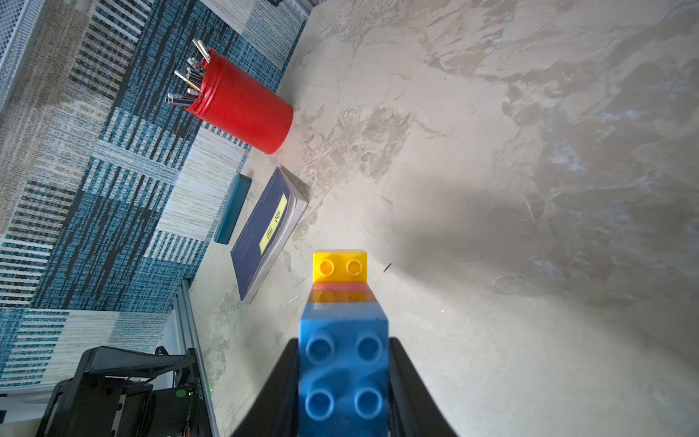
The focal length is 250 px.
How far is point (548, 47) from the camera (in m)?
0.201
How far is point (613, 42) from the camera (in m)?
0.173
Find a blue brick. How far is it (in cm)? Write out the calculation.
Pixel: (343, 331)
Edges: (299, 369), (387, 369)
Size in pixels = 387 - 299 = 88 px
Actual size ~ 2.8 cm
Depth = focal length * actual size / size in pixels = 250 * 2.8 / 88 = 8.0 cm
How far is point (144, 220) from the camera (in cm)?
57.0
